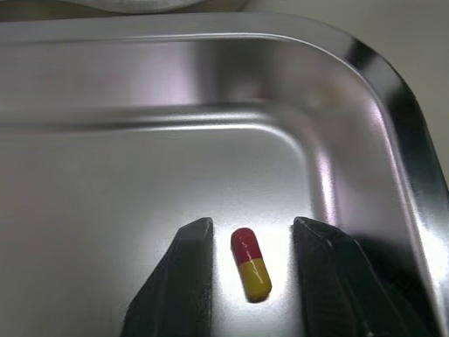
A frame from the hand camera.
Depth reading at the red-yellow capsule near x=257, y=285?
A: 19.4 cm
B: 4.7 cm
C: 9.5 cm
C

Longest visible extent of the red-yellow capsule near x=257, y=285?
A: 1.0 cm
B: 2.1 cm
B

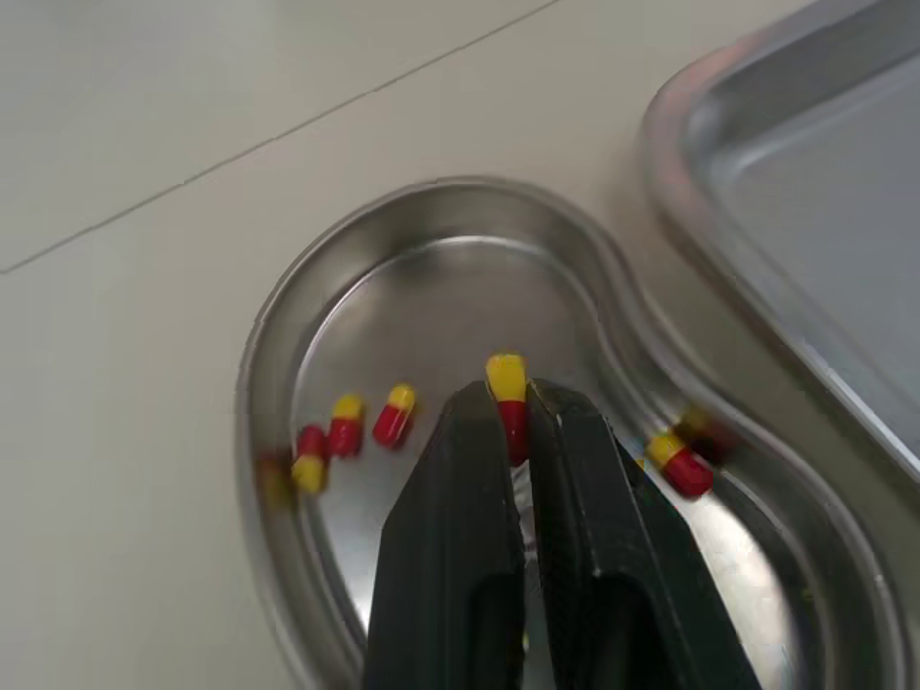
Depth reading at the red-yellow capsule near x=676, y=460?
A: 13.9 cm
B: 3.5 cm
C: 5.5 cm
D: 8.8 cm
A

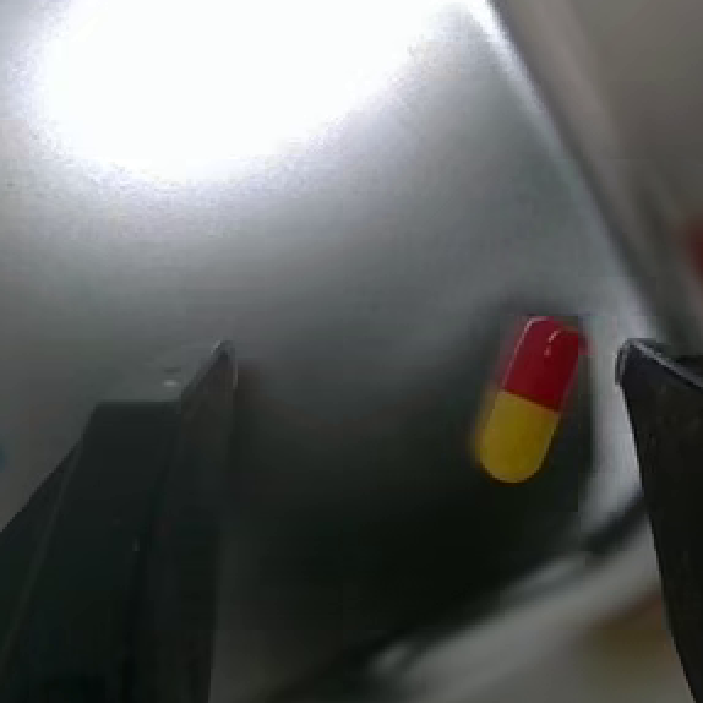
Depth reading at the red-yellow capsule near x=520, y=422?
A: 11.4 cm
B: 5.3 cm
A

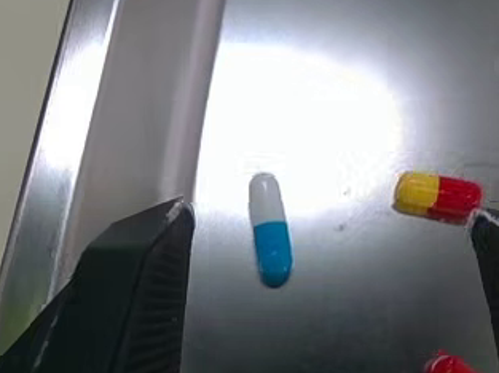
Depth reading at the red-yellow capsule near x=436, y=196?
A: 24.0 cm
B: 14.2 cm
B

